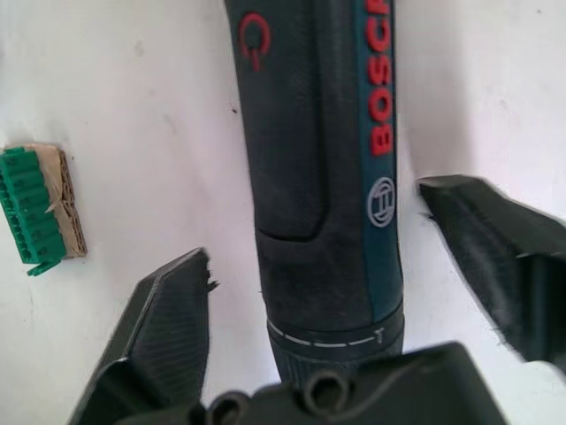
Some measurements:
Estimate depth: point (359, 354). [millimeters] Answer: 85 millimeters
Estimate depth: point (403, 106). [millimeters] Answer: 90 millimeters
Estimate depth: point (298, 24). [millimeters] Answer: 66 millimeters
